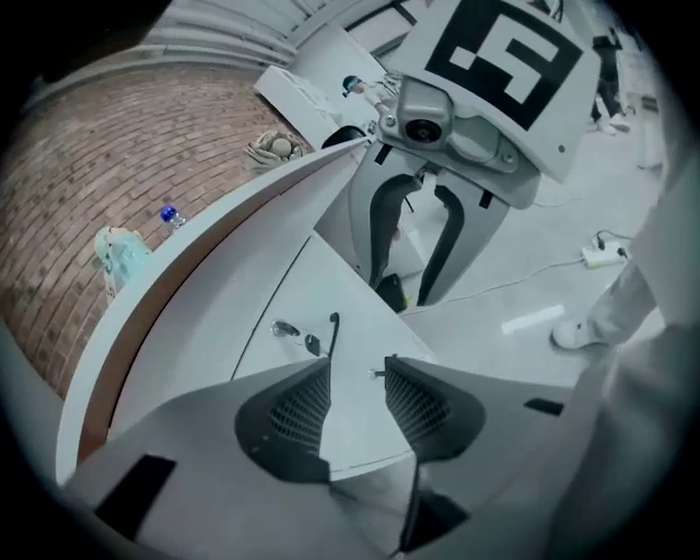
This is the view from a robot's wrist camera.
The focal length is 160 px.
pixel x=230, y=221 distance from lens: 0.122m.
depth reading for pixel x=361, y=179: 0.110m.
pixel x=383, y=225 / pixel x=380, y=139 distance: 0.063m.
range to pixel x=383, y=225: 0.128m.
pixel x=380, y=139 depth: 0.090m.
